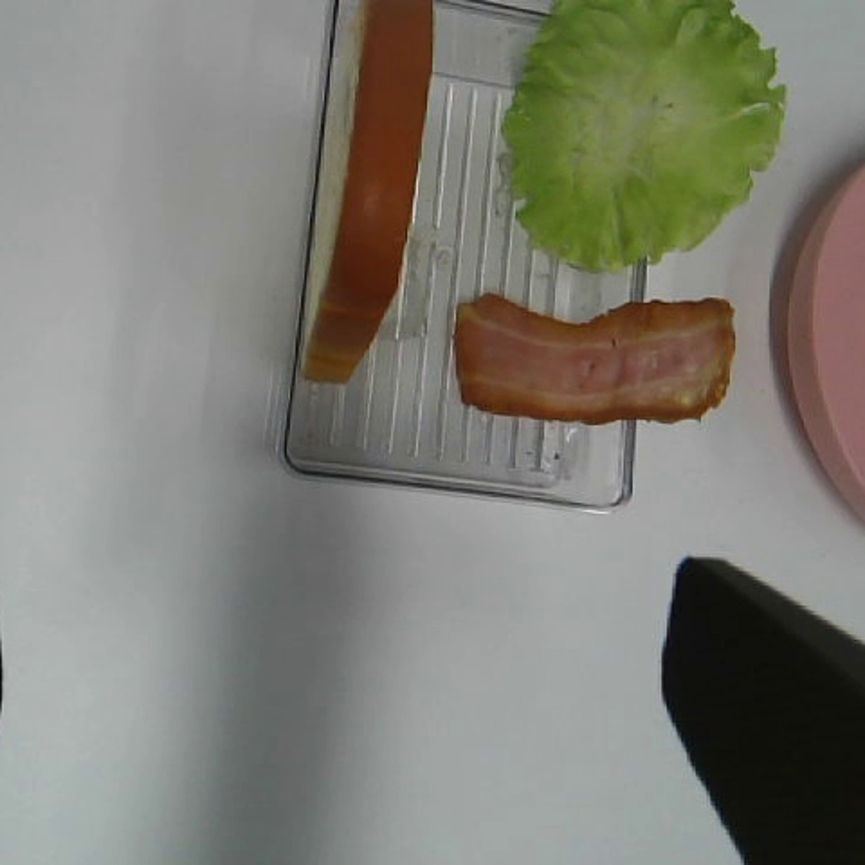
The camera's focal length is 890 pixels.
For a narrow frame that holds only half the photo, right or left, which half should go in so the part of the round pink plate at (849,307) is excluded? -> left
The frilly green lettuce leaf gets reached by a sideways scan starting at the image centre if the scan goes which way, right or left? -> right
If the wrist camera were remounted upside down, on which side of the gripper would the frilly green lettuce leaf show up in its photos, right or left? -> left
